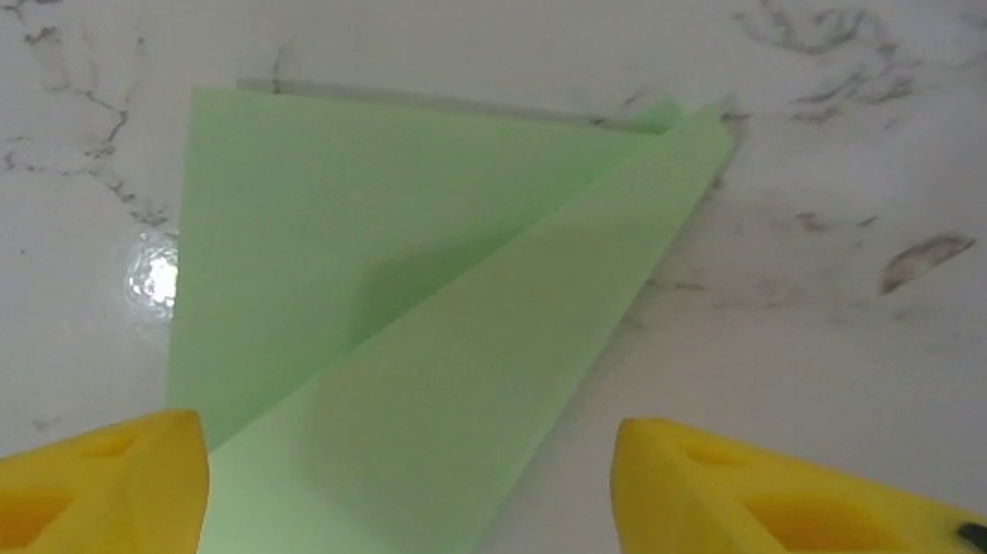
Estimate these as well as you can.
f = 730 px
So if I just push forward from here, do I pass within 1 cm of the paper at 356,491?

No

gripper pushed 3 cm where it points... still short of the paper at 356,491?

No

